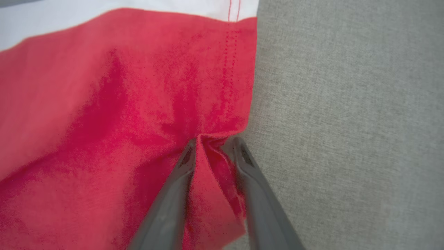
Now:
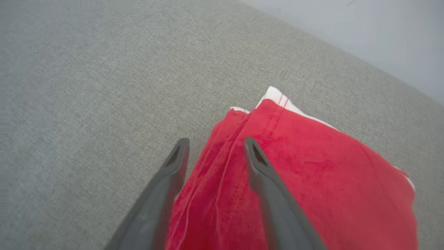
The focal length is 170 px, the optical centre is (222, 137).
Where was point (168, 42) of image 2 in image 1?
out of view
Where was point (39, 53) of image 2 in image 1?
out of view
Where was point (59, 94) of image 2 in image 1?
out of view
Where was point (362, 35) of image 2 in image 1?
out of view
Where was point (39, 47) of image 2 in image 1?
out of view
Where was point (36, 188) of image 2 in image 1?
out of view
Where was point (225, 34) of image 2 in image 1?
out of view
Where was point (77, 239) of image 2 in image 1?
out of view
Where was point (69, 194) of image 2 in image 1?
out of view
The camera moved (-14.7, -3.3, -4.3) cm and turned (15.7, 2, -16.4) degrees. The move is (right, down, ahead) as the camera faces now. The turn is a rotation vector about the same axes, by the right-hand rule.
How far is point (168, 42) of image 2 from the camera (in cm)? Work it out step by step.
In image 1: out of view, so can't triangulate
Depth ≈ 19.5 cm
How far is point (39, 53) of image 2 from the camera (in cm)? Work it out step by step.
In image 1: out of view, so can't triangulate
Depth ≈ 17.9 cm
